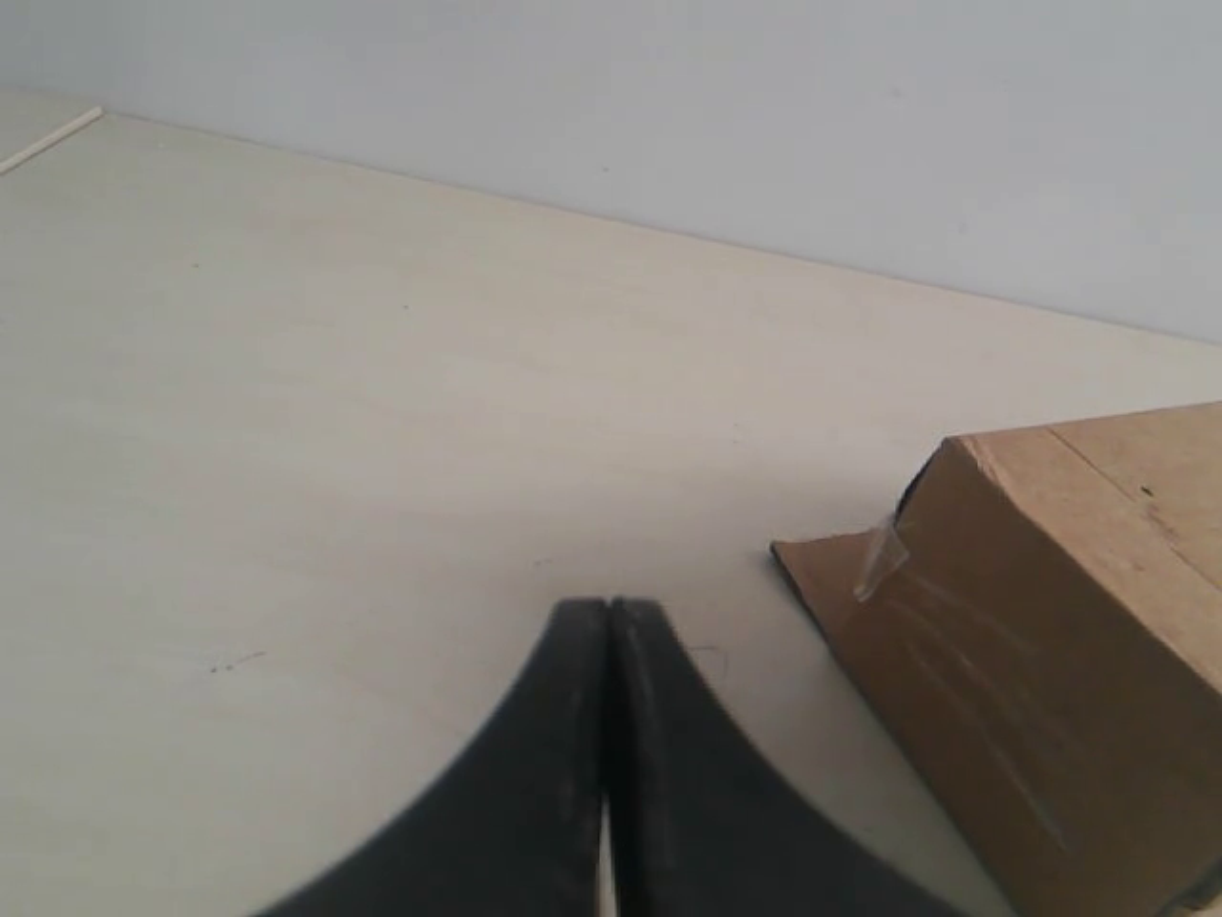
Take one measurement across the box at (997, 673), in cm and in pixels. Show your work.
Physical span ≈ 14.2 cm
Edge pixels: (997, 432), (997, 879)
Span in the image = 879 - 432 = 447 px
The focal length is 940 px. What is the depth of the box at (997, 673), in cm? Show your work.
Depth = focal length * physical span / span in the image = 940 * 14.2 / 447 = 29.9 cm
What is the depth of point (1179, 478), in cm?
32.0
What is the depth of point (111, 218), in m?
0.55
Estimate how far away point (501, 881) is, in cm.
6.1
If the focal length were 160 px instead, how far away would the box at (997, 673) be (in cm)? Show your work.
Depth = focal length * physical span / span in the image = 160 * 14.2 / 447 = 5.1 cm
